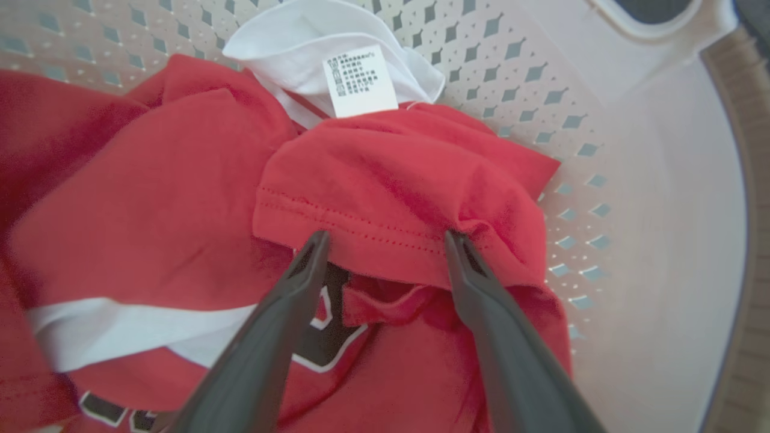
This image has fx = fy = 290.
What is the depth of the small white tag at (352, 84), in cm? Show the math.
Physical size ~ 2.9 cm
Opposite edges: (329, 92), (389, 74)
Apparent size = sqrt((389 - 329)**2 + (92 - 74)**2) = 63 px
Distance from the camera = focal length * physical size / apparent size = 290 * 2.9 / 63 = 13.3 cm
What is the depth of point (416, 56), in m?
0.148
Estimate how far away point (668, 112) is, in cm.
9.7
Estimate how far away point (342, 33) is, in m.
0.146
